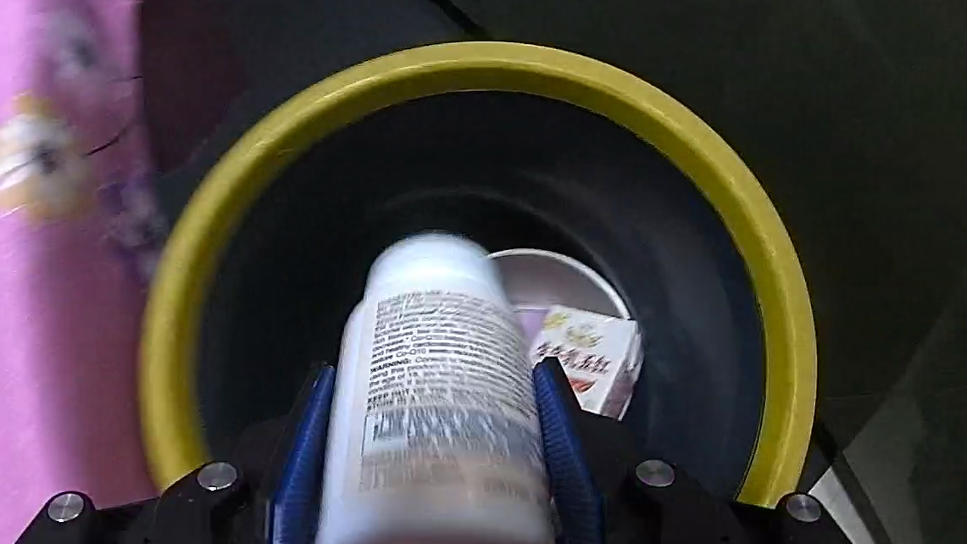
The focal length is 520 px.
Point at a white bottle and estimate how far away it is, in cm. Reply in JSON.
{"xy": [437, 412], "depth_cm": 9.2}
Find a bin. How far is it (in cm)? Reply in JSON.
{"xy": [162, 369], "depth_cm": 16.8}
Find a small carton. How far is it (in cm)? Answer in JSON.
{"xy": [590, 365], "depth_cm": 25.2}
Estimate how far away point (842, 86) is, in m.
0.294
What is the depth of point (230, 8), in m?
1.094
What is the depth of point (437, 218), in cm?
25.2
